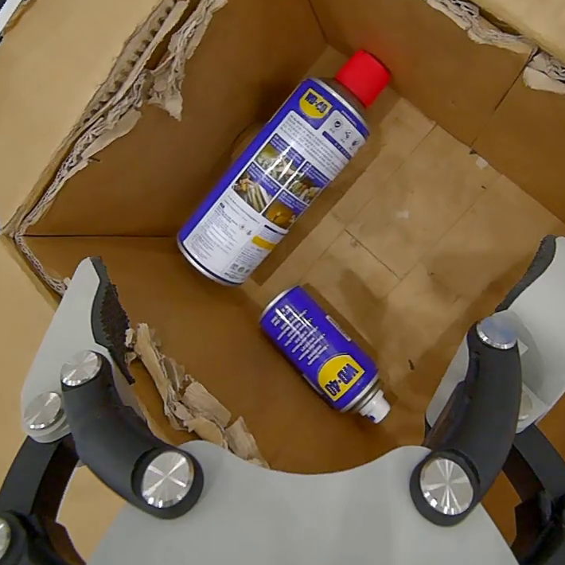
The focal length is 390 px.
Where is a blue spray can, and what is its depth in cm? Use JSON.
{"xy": [319, 127], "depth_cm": 26.0}
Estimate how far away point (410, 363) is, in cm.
30.2
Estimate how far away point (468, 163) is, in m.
0.292
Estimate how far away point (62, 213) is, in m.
0.232
